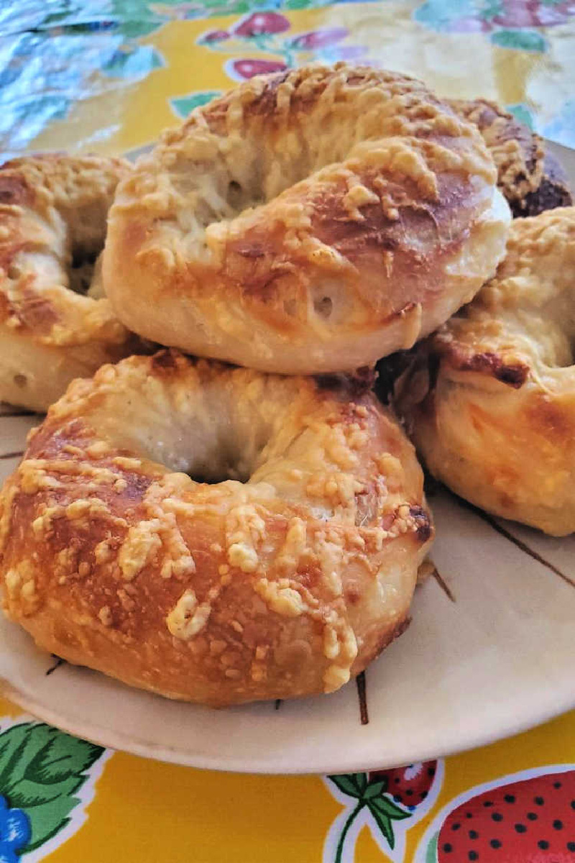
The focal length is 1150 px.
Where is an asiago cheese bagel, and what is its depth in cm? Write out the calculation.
Pixel: (307, 221)
Edge pixels: (103, 270), (497, 177)
Apparent span = √((497 - 103)² + (270 - 177)²) = 405 px
Real span ≈ 10.2 cm
Depth = focal length · real span / apparent span = 1150 · 10.2 / 405 = 29.0 cm
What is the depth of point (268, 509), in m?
0.26
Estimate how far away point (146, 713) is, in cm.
25.8
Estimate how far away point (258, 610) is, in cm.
25.2
